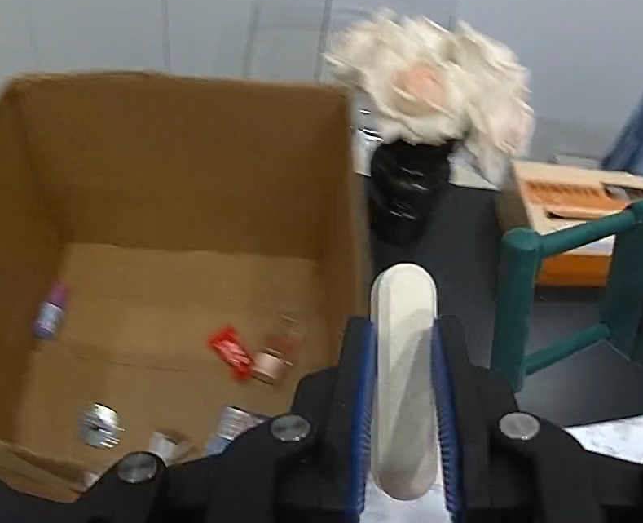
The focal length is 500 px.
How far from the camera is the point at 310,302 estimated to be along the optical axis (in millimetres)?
485

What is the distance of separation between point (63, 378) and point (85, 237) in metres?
0.152

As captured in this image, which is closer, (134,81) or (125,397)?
(134,81)

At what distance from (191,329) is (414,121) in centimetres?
27.3

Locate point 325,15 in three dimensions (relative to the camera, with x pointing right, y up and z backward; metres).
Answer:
(-0.005, 0.605, -1.136)

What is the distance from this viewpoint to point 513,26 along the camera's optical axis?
1.135 metres

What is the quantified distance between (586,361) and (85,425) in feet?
1.629

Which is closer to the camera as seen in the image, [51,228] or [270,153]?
[270,153]

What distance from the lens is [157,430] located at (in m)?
0.396

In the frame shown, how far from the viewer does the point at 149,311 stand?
18.18 inches

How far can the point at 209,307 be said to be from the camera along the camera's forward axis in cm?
47.3

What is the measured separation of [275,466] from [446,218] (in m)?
0.542

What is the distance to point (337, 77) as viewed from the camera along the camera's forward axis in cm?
42.1

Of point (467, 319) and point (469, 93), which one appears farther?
point (467, 319)

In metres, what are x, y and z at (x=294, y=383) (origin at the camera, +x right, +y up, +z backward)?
(-0.026, -0.108, -0.436)

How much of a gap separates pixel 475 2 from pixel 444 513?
3.777 ft

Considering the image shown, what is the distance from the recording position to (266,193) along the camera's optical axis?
43.7cm

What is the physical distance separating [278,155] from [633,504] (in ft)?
1.222

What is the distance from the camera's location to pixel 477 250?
559mm

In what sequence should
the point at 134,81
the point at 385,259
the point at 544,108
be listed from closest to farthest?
the point at 134,81, the point at 385,259, the point at 544,108

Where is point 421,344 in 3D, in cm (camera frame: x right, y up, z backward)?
(2.6, -2.3, -13.2)

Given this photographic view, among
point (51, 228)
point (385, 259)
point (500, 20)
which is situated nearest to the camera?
point (51, 228)

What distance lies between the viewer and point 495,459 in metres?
0.075
